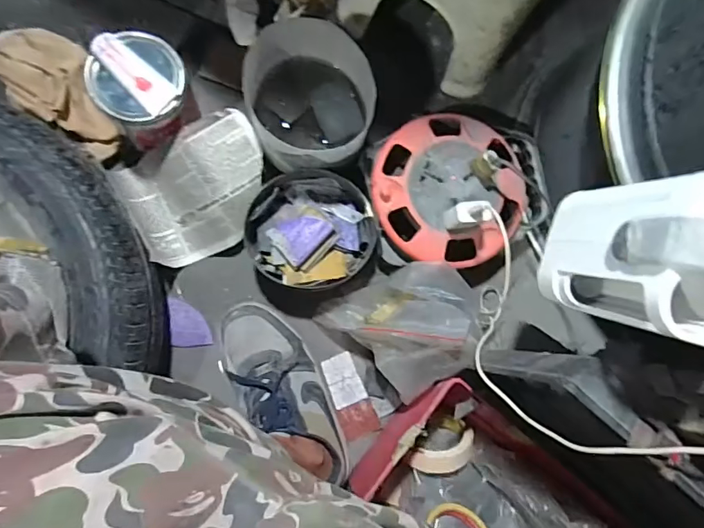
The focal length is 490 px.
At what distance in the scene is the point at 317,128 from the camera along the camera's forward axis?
65.7 centimetres

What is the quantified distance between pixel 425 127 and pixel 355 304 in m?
0.251

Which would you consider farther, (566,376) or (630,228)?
(566,376)

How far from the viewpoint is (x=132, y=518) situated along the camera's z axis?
256 mm

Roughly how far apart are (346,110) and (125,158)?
1.022 feet

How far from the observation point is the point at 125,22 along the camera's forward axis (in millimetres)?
716

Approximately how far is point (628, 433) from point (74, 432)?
360mm

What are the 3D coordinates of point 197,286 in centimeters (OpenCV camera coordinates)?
(-21.0, 3.2, 68.0)

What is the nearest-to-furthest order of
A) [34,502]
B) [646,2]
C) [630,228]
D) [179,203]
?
[34,502], [630,228], [646,2], [179,203]

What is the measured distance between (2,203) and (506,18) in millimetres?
589

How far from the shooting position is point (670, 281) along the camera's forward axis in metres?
0.256

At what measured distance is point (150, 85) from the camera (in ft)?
1.799

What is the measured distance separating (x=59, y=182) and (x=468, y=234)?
0.470m

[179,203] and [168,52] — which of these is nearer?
[168,52]

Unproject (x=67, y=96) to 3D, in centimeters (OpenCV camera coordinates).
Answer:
(-36.8, -21.6, 66.6)

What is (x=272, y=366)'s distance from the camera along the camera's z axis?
0.620m

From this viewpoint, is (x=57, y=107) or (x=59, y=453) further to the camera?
(x=57, y=107)

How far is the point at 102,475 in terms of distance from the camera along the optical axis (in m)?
0.261

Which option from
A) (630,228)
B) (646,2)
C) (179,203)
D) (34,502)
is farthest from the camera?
(179,203)

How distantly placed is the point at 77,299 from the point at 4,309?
158 millimetres

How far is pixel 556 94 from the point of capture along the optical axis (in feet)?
2.255

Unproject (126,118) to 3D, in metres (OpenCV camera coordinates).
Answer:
(-0.252, -0.163, 0.571)

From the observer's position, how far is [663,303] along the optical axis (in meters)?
0.256
